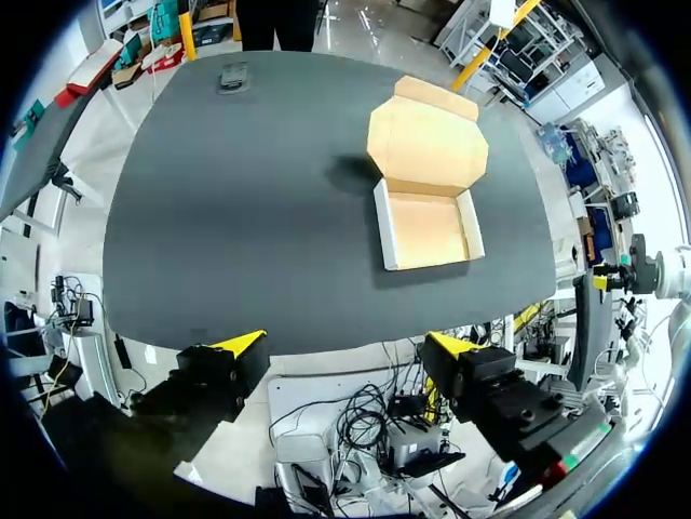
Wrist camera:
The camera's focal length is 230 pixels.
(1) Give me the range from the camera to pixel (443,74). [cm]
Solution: roughly 184.0 centimeters
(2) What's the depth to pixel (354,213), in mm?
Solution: roughly 366 millimeters
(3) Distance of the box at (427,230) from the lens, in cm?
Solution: roughly 39.2 centimeters
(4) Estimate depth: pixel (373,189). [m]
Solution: roughly 0.384 meters
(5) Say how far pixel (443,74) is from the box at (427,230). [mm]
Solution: roughly 2666 millimeters
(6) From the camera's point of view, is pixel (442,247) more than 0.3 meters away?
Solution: yes
